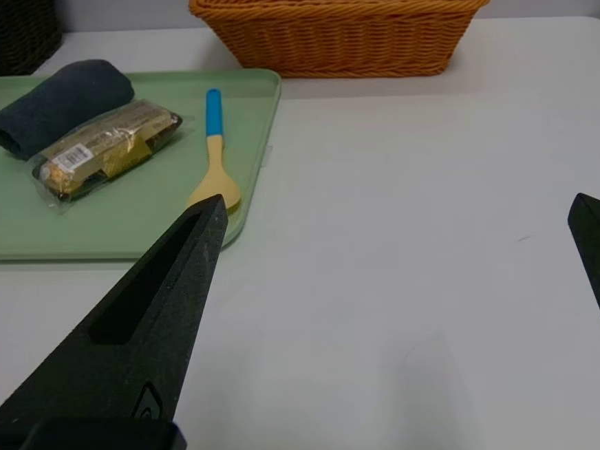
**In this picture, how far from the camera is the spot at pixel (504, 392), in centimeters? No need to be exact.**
Approximately 22 cm.

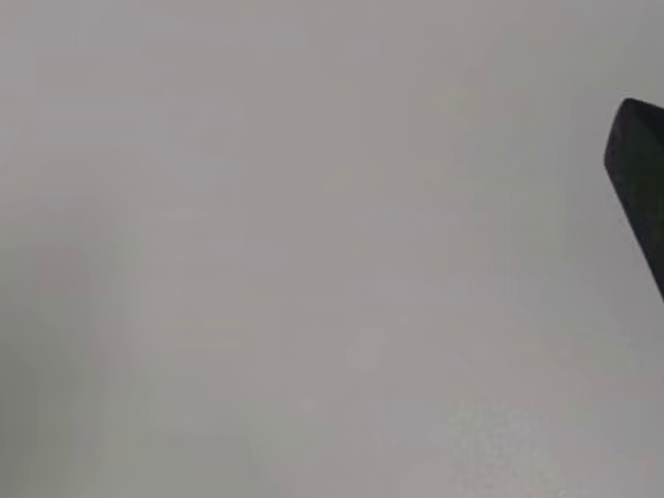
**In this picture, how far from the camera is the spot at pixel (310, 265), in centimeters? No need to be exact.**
Approximately 29 cm.

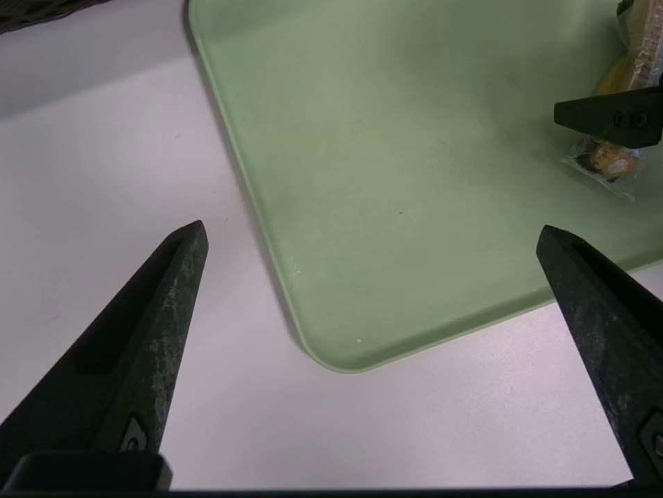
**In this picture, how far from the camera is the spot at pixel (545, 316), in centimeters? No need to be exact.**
Approximately 30 cm.

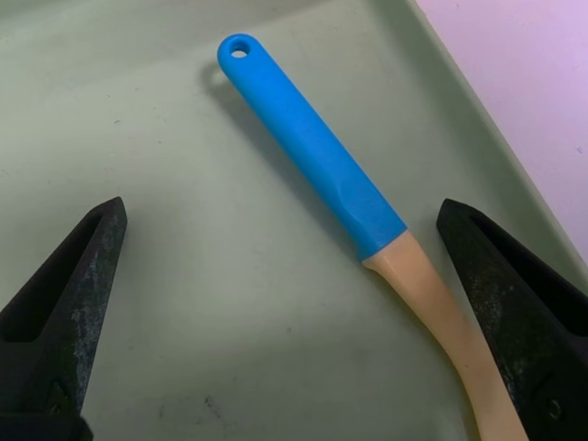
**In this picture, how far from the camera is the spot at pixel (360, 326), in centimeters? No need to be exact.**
Approximately 13 cm.

